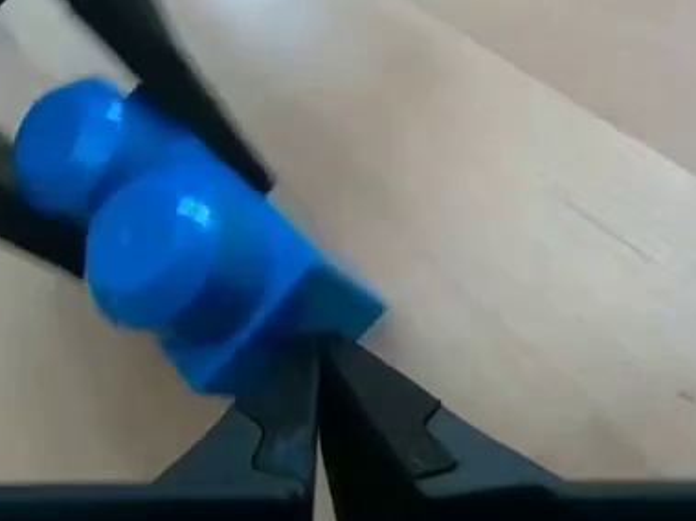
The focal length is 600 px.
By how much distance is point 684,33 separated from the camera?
0.131 meters

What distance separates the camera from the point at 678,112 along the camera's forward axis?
0.418 feet

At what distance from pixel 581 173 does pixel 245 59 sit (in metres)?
0.099

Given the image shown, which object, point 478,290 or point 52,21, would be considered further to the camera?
point 52,21

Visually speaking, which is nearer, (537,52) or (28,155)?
(28,155)

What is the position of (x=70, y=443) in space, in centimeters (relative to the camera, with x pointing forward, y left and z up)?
(16.3, 8.0, -5.3)

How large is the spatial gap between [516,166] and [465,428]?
0.081 m

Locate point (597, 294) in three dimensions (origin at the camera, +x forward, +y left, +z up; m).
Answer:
(0.124, -0.048, -0.007)

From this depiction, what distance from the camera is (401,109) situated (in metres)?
0.151

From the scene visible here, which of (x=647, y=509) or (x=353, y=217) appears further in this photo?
(x=353, y=217)

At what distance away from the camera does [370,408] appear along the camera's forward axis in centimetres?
7.6

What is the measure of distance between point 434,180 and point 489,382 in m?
0.047

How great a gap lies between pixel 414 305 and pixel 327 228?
3.0cm

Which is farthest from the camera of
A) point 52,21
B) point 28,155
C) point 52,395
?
point 52,21

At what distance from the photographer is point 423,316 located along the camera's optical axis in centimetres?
13.6

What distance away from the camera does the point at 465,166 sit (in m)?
0.141

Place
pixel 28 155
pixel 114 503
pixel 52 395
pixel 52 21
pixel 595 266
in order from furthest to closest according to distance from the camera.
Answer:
1. pixel 52 21
2. pixel 52 395
3. pixel 595 266
4. pixel 28 155
5. pixel 114 503

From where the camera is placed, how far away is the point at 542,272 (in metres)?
0.129

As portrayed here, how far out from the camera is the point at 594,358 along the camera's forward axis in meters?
0.121

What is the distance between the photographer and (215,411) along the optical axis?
14.9 cm

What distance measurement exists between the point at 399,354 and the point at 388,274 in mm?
19

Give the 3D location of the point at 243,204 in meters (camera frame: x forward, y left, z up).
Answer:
(0.101, 0.018, 0.010)

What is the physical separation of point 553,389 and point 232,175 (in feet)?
0.244
